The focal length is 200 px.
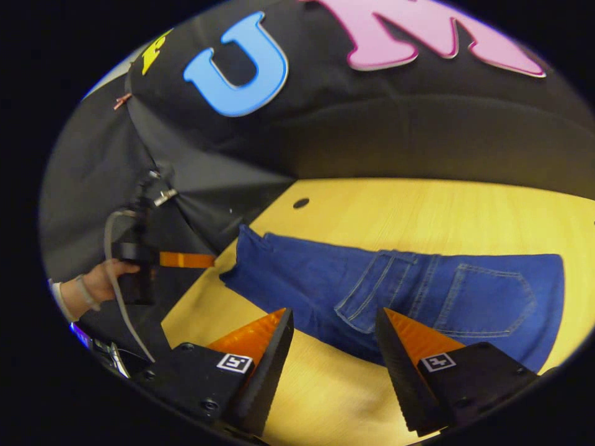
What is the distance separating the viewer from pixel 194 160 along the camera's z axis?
0.56 meters

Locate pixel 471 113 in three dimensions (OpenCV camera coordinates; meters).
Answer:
(0.271, -0.213, 0.179)

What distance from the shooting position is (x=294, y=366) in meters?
0.21

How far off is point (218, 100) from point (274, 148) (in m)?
0.23

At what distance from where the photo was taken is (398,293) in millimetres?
216

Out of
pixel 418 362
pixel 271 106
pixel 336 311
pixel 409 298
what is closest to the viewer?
pixel 418 362

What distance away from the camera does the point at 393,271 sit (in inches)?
9.69

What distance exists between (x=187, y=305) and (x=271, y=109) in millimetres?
599

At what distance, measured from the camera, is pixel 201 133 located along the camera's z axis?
501 millimetres

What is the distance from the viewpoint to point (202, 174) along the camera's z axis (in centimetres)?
60.4

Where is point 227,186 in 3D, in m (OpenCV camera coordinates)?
(-0.244, -0.139, 0.642)

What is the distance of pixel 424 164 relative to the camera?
13.40 inches

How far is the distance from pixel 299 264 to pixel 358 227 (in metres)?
0.14

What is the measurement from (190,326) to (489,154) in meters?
0.77

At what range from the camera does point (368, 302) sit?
0.770ft

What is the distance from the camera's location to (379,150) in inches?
14.83

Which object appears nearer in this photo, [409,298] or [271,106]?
[409,298]

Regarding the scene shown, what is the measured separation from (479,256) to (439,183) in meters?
0.24

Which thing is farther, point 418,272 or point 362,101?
point 362,101

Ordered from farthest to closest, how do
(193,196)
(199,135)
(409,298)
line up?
(193,196) → (199,135) → (409,298)

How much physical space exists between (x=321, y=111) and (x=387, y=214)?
0.923ft

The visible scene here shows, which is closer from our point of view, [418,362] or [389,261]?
[418,362]

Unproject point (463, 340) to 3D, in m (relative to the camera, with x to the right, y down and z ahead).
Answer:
(0.169, 0.145, 0.118)
